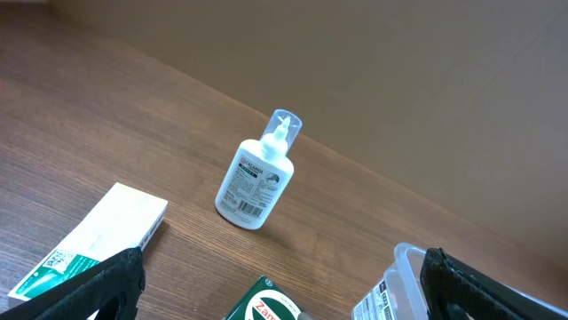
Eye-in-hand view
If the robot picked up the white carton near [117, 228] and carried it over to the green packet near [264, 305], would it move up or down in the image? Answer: down
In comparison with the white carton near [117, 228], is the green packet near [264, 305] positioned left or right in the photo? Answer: right
